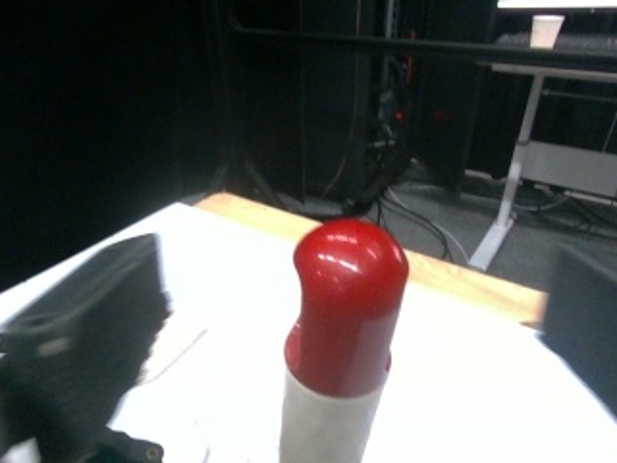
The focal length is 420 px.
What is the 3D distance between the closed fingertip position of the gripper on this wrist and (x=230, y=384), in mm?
314

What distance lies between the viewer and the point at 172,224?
636 mm

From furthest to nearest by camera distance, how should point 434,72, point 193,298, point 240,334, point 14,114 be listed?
point 434,72
point 14,114
point 193,298
point 240,334

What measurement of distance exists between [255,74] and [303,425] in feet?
5.342

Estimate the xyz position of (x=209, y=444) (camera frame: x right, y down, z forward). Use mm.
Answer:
(-80, 171, 336)

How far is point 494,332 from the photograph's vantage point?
436mm

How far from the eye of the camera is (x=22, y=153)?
84.5 cm

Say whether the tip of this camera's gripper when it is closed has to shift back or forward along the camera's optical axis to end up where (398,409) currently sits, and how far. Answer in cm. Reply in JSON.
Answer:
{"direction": "forward", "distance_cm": 24.8}

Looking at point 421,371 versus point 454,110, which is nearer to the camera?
point 421,371

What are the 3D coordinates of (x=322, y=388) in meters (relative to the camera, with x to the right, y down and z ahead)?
(0.003, 0.031, 0.083)

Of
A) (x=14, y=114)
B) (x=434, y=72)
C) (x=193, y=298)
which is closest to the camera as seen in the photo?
(x=193, y=298)

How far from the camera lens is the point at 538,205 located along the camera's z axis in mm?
1895

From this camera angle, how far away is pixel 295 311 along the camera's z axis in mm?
469

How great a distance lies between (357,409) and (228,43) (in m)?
1.512

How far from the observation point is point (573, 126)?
63.34 inches

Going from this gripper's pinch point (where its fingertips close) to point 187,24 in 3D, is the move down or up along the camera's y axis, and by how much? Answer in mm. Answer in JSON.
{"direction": "up", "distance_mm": 643}

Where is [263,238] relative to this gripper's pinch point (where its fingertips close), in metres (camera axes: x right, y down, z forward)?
(-0.074, 0.003, 0.488)

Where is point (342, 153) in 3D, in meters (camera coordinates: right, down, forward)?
(0.136, -0.313, 1.683)

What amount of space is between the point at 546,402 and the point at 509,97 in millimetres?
1821

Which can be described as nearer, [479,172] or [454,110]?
[454,110]

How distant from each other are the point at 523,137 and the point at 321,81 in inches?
30.71

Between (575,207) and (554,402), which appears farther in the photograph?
(575,207)

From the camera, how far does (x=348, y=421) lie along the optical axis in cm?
8.9

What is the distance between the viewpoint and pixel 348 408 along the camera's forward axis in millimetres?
86

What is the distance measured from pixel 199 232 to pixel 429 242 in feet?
4.208

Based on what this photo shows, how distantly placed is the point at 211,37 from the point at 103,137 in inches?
22.16

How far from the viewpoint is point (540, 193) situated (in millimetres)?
1985
